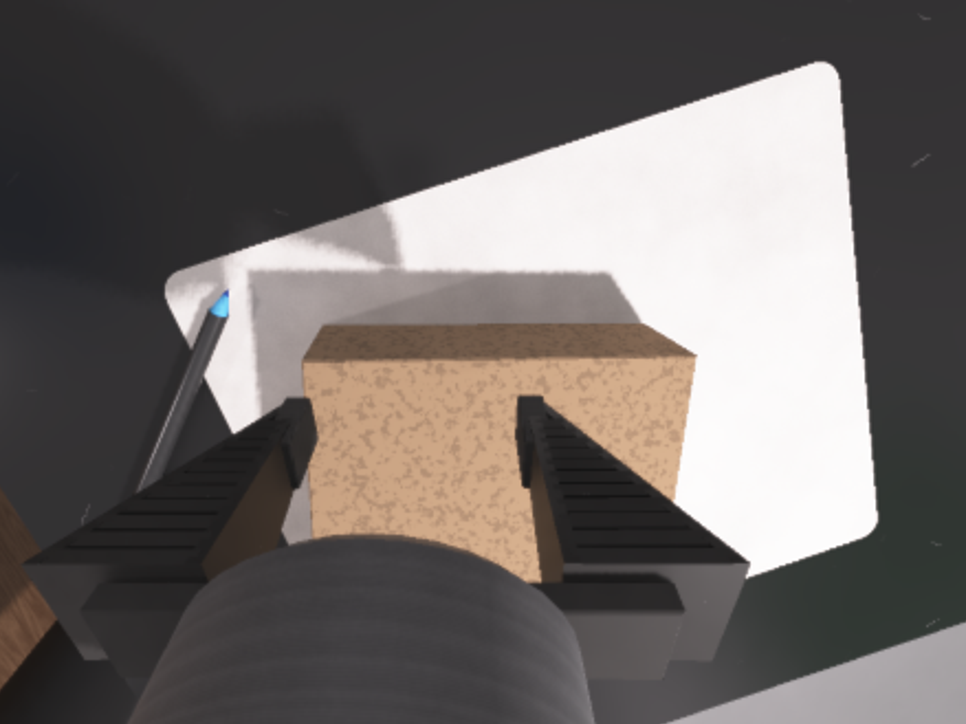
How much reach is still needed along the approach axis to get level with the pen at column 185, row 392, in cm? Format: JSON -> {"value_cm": 4.6}
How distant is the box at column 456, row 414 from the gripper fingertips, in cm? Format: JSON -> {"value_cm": 3.3}
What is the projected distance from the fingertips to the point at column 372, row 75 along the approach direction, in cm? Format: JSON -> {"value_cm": 9.2}
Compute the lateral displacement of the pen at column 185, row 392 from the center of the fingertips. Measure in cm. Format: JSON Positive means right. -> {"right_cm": -10.4}
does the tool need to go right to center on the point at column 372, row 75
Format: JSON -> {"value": false}
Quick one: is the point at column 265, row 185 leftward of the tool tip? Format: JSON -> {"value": true}
